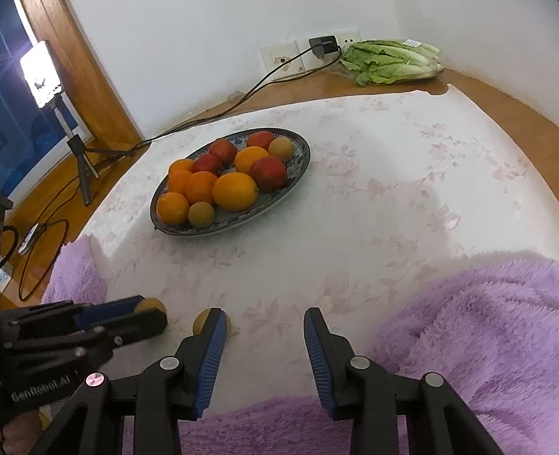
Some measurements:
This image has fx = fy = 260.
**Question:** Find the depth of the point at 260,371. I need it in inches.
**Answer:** 5.1 inches

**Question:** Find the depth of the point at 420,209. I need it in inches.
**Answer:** 7.1 inches

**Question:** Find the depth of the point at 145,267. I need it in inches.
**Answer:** 8.6 inches

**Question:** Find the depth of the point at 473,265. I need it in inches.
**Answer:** 5.3 inches

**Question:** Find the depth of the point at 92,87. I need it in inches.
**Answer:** 14.9 inches

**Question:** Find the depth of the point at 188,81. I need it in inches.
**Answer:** 19.1 inches

